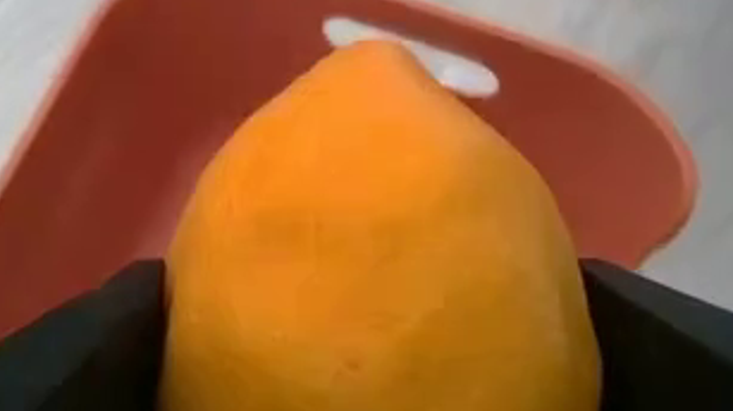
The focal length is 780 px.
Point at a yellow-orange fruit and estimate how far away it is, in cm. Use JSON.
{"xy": [373, 335], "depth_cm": 7.9}
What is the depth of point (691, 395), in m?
0.078
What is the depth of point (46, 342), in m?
0.079
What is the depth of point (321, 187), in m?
0.087
